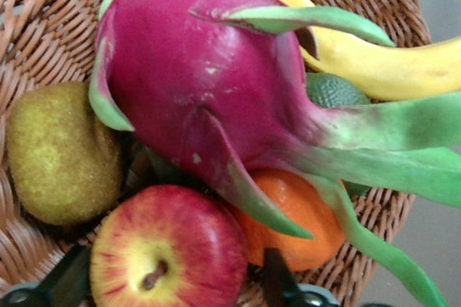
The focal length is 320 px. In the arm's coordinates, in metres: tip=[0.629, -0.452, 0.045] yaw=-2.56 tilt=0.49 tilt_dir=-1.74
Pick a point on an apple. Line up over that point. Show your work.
Apple: pixel (167, 271)
Spot straight below the gripper: (177, 268)
Offset right in the picture ≈ -0.013 m
Offset up in the picture ≈ 0.002 m
Picture right, in the arm's axes = (cos(yaw), sin(yaw)) = (cos(-2.56), sin(-2.56)) = (-0.836, -0.549)
Picture up, in the arm's axes = (-sin(yaw), cos(yaw)) = (0.549, -0.836)
Move = offset right * picture right + offset up * picture up = -0.013 * (-0.836, -0.549) + 0.002 * (0.549, -0.836) = (0.012, 0.005) m
Target = tip + move = (0.629, -0.452) + (0.012, 0.005) = (0.641, -0.447) m
Distance to move = sqrt(0.012^2 + 0.005^2) = 0.013 m
Lined up before moving (within 0.02 m)? 0.013 < 0.02, so yes
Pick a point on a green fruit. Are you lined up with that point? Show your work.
Green fruit: pixel (64, 153)
Spot straight below the gripper: (177, 268)
Offset right in the picture ≈ -0.057 m
Offset up in the picture ≈ 0.050 m
Picture right, in the arm's axes = (cos(yaw), sin(yaw)) = (cos(-2.56), sin(-2.56)) = (-0.836, -0.549)
Picture up, in the arm's axes = (-sin(yaw), cos(yaw)) = (0.549, -0.836)
Move = offset right * picture right + offset up * picture up = -0.057 * (-0.836, -0.549) + 0.050 * (0.549, -0.836) = (0.075, -0.011) m
Target = tip + move = (0.629, -0.452) + (0.075, -0.011) = (0.704, -0.463) m
Distance to move = sqrt(0.075^2 + (-0.011)^2) = 0.076 m
Lined up (within 0.02 m)? 0.076 >= 0.02, so no
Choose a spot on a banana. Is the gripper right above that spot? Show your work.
Banana: pixel (389, 74)
Spot straight below the gripper: (177, 268)
Offset right in the picture ≈ 0.146 m
Offset up in the picture ≈ 0.122 m
Picture right, in the arm's axes = (cos(yaw), sin(yaw)) = (cos(-2.56), sin(-2.56)) = (-0.836, -0.549)
Picture up, in the arm's axes = (-sin(yaw), cos(yaw)) = (0.549, -0.836)
Move = offset right * picture right + offset up * picture up = 0.146 * (-0.836, -0.549) + 0.122 * (0.549, -0.836) = (-0.055, -0.182) m
Target = tip + move = (0.629, -0.452) + (-0.055, -0.182) = (0.574, -0.634) m
Distance to move = sqrt((-0.055)^2 + (-0.182)^2) = 0.190 m
Lined up (within 0.02 m)? 0.190 >= 0.02, so no
